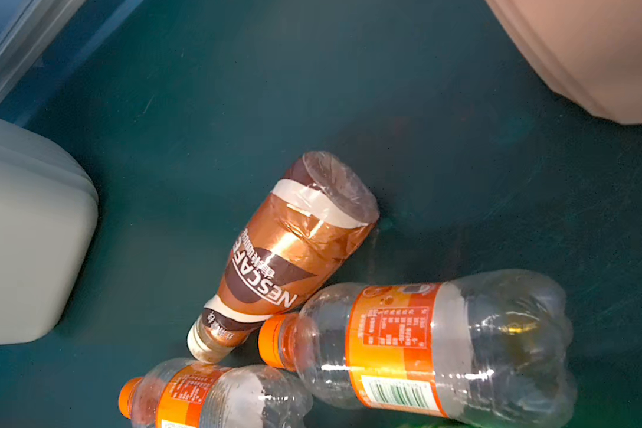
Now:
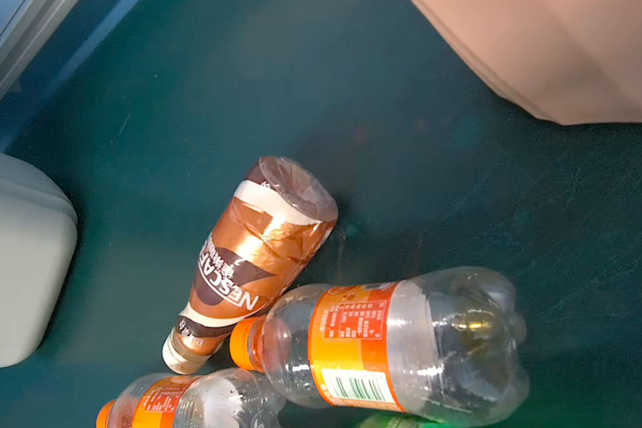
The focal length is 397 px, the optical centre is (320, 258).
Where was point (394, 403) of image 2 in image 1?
[438, 410]
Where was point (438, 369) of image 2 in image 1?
[480, 375]
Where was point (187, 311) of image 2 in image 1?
[215, 304]
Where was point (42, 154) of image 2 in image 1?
[63, 132]
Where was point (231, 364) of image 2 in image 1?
[259, 360]
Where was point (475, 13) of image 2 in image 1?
[562, 0]
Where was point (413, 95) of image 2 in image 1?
[458, 86]
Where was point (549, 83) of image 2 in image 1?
[621, 76]
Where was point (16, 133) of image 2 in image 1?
[38, 108]
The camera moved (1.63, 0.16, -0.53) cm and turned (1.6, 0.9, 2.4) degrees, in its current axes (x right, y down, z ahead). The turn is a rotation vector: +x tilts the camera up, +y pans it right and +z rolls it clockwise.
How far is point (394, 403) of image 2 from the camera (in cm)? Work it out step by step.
Same point in image 1: (438, 410)
Lens distortion: small, but non-square pixels can throw off triangulation
Estimated depth ≈ 17.3 cm
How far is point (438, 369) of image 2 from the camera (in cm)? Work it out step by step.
Same point in image 1: (480, 375)
Lens distortion: small, but non-square pixels can throw off triangulation
Estimated depth ≈ 15.5 cm
